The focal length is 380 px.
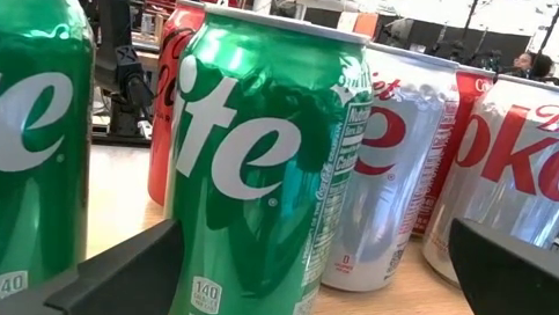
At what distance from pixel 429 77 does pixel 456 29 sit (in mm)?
5000

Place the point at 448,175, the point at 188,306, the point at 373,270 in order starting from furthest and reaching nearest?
the point at 448,175, the point at 373,270, the point at 188,306

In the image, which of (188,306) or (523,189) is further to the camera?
(523,189)

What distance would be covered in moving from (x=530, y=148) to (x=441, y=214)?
6.5 centimetres

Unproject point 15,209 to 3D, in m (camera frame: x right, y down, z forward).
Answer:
(-0.076, 0.015, 0.106)

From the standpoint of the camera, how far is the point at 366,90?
0.377 feet

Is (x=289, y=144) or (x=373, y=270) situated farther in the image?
(x=373, y=270)

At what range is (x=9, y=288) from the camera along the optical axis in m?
0.114

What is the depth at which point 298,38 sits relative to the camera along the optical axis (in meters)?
0.107

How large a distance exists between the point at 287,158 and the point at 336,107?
0.020 metres

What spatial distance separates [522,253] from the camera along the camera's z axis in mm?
78

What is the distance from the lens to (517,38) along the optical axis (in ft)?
13.020

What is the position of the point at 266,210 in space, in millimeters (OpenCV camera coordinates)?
(-4, 16, 116)

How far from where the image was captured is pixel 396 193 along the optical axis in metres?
0.178

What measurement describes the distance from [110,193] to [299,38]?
19.9 cm

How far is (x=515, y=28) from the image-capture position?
4.000m

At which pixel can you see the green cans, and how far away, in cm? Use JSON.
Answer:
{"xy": [262, 187], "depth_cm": 11.3}

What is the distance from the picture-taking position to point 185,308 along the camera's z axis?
13.7 centimetres
